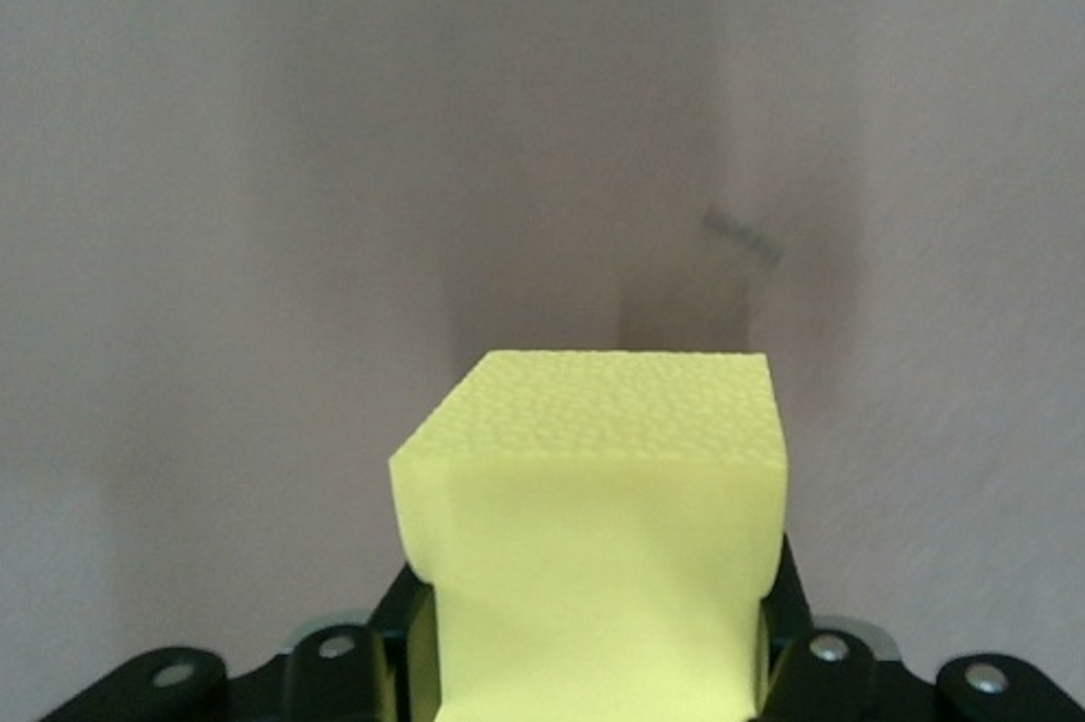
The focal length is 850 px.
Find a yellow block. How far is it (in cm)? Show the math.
Pixel: (591, 497)
Edges: (425, 578), (771, 578)
Size in pixels = 771 − 425 = 346 px
True size ≈ 5.5 cm
Depth = focal length × true size ÷ size in pixels = 850 × 5.5 ÷ 346 = 13.5 cm
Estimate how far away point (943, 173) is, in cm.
18.5
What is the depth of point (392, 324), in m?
0.21
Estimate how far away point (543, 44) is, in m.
0.20
